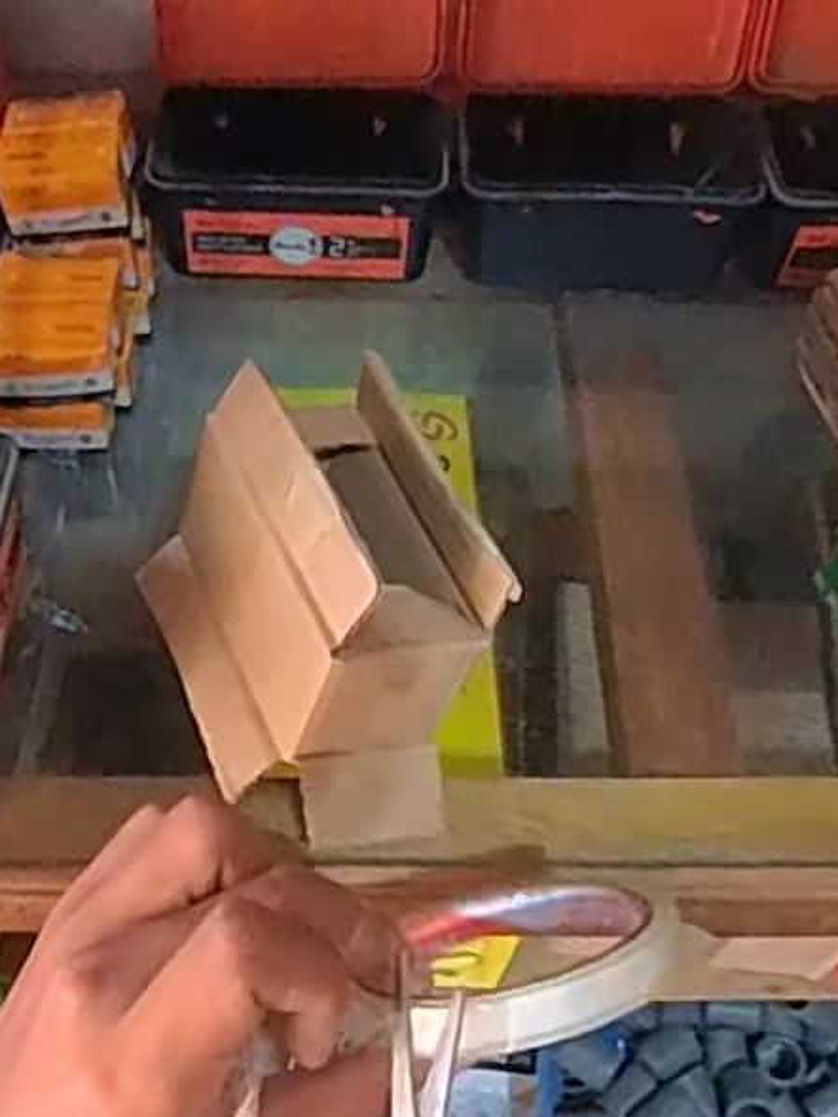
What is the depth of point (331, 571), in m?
0.367
